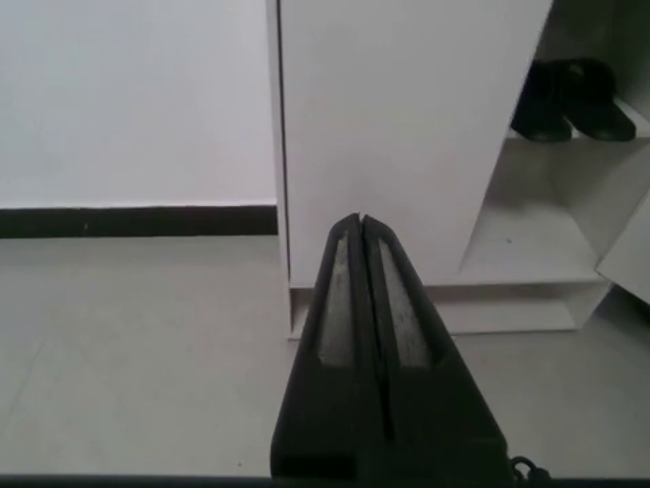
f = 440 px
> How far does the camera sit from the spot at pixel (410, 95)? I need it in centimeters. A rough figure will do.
46
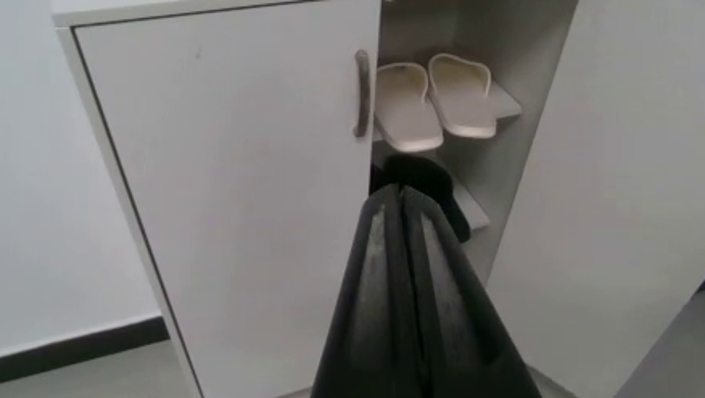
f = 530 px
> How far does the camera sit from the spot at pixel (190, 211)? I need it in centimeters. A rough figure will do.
54
